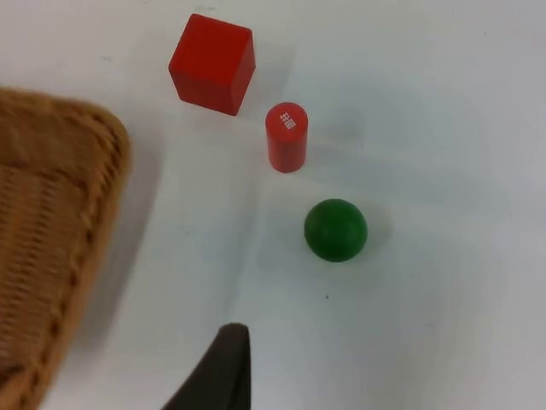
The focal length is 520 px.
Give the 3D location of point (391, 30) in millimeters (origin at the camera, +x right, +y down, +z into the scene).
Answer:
(100, -159, 439)

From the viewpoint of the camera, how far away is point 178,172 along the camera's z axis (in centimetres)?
40.3

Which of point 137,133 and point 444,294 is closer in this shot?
point 444,294

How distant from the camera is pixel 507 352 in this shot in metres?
0.356

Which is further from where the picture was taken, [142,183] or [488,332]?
[142,183]

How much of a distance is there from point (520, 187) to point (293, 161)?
17.2cm

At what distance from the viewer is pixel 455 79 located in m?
0.423

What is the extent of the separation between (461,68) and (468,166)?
0.284 ft

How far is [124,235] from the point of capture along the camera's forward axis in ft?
1.275

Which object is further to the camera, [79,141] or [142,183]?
[142,183]

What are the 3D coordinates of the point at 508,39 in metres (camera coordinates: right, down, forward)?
(0.195, -0.149, 0.433)

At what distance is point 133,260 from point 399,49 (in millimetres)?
273

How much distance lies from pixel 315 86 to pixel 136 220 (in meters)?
0.178

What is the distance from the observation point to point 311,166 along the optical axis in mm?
402

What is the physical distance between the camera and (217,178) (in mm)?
401

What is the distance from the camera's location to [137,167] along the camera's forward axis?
0.405 metres

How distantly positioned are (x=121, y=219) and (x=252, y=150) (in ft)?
0.370

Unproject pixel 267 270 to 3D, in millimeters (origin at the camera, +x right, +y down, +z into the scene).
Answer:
(-3, 37, 378)

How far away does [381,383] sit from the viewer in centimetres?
35.2

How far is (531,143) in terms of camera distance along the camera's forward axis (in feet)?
1.325

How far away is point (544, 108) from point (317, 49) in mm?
186
